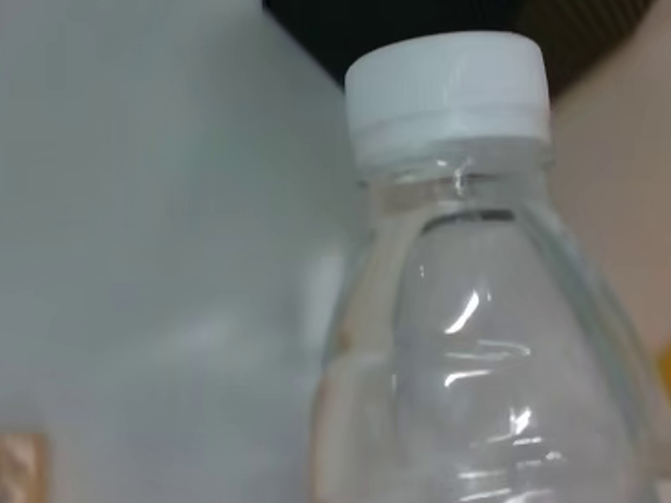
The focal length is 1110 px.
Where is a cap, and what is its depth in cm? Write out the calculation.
Location: (420, 94)
Opposite edges: (437, 35), (453, 140)
Span in the image = √((453 − 437)² + (140 − 35)²) = 106 px
True span ≈ 1.7 cm
Distance = focal length × true span ÷ span in the image = 1110 × 1.7 ÷ 106 = 17.8 cm
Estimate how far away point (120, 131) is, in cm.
29.0
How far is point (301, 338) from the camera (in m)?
0.27
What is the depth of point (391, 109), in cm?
17.3
